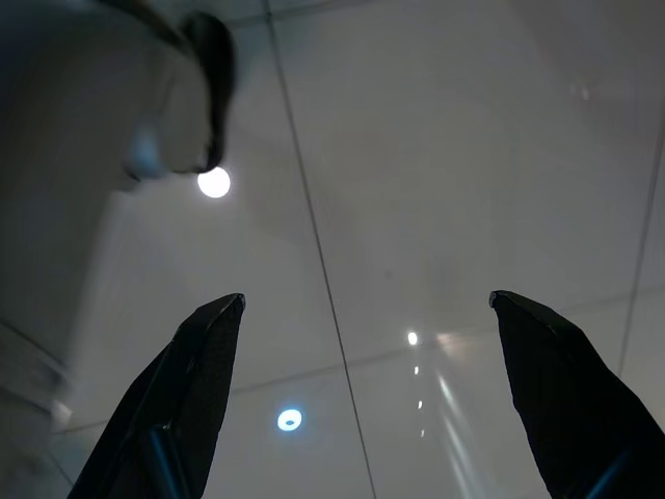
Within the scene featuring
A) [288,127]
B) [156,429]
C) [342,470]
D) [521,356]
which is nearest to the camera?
[156,429]

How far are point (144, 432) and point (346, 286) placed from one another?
65.2cm

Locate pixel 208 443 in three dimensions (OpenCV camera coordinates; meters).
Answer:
(-0.024, 0.037, 0.079)

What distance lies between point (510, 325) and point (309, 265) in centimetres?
59.2

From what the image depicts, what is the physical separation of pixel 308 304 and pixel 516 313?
2.072ft

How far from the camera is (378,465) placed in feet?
2.785

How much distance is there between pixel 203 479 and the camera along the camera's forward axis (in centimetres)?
7.9

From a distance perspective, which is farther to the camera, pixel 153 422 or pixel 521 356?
pixel 521 356

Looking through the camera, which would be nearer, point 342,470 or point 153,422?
point 153,422

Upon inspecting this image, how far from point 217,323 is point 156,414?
0.024m

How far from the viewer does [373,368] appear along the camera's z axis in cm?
78.5

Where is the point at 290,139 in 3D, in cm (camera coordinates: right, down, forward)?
(-6.1, -14.6, 58.5)

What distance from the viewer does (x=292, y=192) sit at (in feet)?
2.051

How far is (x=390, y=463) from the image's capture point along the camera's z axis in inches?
33.44

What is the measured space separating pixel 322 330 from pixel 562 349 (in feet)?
2.225

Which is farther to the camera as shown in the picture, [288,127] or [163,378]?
[288,127]

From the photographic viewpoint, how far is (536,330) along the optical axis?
0.091 m

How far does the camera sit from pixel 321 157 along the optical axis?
2.006 ft

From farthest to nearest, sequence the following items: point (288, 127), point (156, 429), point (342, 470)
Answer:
point (342, 470) → point (288, 127) → point (156, 429)

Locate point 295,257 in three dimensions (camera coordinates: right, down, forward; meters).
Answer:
(-0.063, 0.020, 0.678)

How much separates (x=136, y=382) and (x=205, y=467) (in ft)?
0.069

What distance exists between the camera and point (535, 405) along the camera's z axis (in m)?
0.090

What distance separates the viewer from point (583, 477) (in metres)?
0.073
